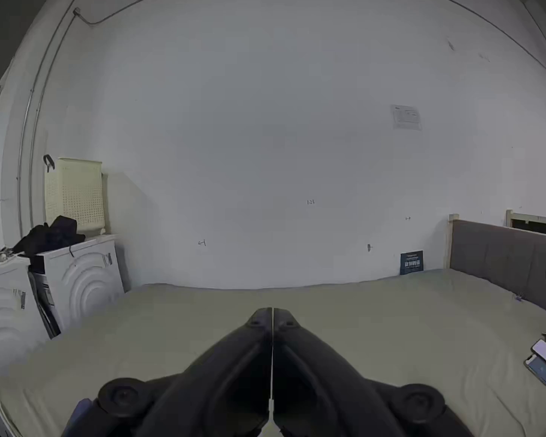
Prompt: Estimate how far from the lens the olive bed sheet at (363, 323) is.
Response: 68.7 centimeters.

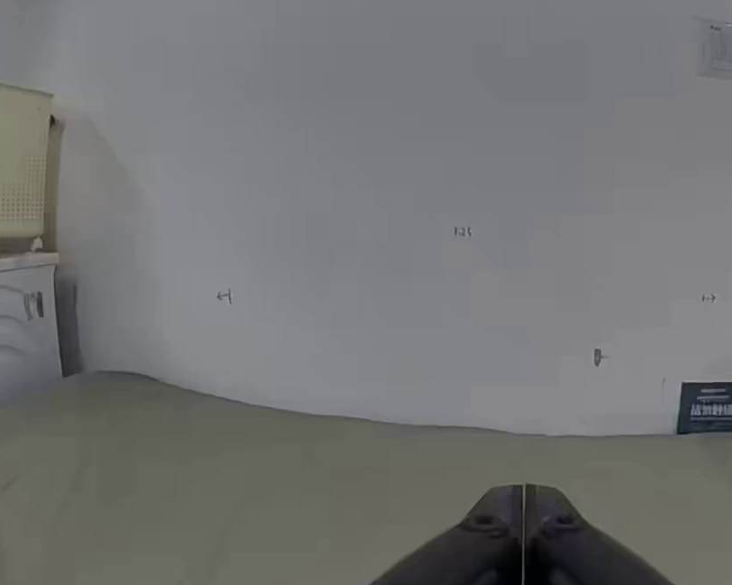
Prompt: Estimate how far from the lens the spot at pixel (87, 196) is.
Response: 149.1 centimeters.

